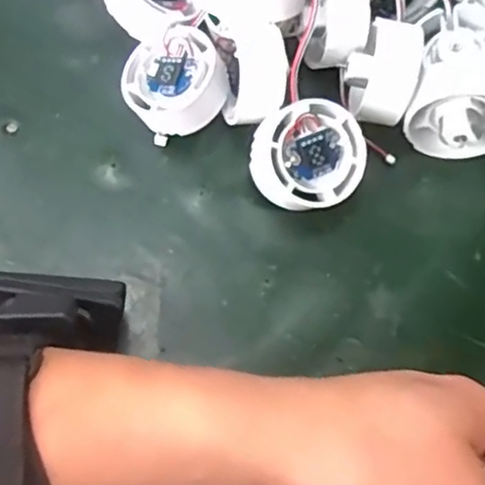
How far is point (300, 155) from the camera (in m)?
0.331
